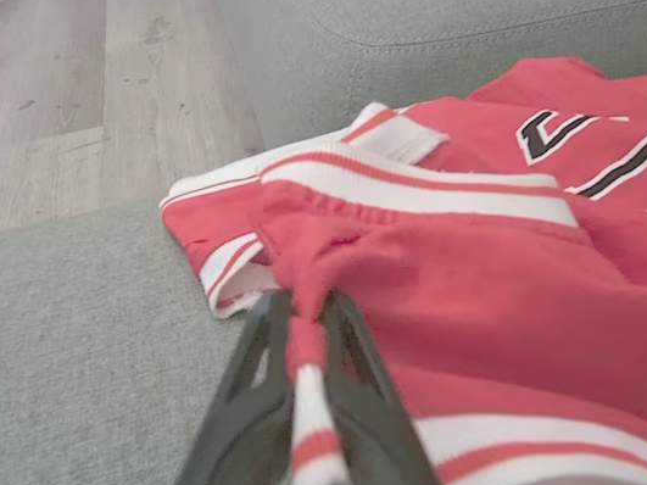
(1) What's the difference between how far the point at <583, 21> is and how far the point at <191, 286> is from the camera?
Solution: About 9.0in
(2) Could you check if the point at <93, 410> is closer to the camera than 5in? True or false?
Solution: False
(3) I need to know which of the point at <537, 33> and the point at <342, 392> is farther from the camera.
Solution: The point at <537, 33>
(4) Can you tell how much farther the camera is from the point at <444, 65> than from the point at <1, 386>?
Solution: About 9.6in
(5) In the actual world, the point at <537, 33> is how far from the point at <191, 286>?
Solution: About 13.6in
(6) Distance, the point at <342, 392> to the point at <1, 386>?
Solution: About 6.0in
